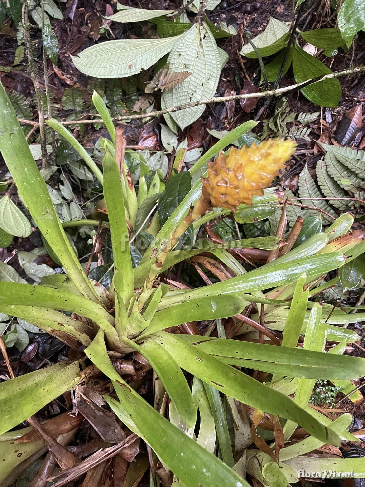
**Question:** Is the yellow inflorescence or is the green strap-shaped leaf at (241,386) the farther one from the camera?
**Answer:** the green strap-shaped leaf

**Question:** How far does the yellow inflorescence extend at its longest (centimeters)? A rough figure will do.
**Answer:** 13 centimetres

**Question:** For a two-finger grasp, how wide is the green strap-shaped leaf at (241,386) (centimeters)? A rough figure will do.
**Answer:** 4 centimetres

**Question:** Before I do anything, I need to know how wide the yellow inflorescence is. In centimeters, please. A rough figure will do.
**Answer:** 7 centimetres

